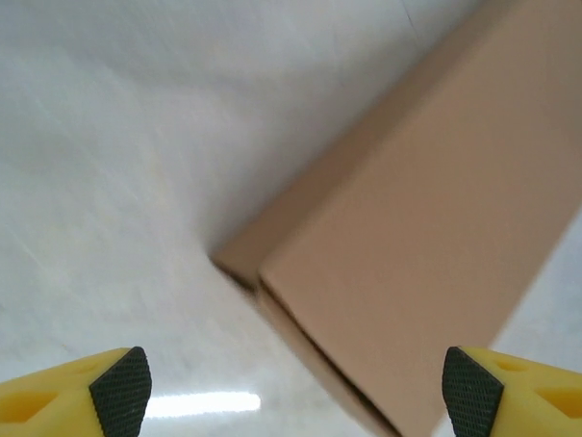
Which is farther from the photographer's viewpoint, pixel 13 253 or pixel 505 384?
pixel 13 253

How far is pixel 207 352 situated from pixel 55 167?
0.11 metres

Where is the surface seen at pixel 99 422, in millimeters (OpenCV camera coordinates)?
(-37, 40, 72)

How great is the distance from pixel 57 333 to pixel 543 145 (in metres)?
0.29

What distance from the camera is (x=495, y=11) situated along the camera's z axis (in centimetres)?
22.1

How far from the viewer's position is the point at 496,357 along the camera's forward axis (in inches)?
3.12

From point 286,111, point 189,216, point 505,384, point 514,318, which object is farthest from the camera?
point 514,318

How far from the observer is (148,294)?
172 mm

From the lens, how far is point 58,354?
155 mm

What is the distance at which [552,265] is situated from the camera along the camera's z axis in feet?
1.23

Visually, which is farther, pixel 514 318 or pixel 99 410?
pixel 514 318

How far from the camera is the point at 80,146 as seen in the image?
0.496 ft

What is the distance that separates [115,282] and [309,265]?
8.5 centimetres

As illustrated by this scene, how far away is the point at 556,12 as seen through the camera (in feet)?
0.74

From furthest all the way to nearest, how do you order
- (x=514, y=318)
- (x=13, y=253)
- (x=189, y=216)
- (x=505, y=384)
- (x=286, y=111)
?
1. (x=514, y=318)
2. (x=286, y=111)
3. (x=189, y=216)
4. (x=13, y=253)
5. (x=505, y=384)

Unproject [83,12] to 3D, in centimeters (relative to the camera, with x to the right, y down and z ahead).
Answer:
(-8.1, -8.0, 14.7)

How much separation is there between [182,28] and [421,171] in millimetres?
128

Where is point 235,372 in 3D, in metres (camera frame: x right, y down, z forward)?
(-0.030, 0.082, 0.200)

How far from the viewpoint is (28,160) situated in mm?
143

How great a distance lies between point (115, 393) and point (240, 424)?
149 mm

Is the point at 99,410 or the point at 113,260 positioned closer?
the point at 99,410

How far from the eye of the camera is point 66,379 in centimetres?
7.2

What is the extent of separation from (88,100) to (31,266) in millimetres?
69
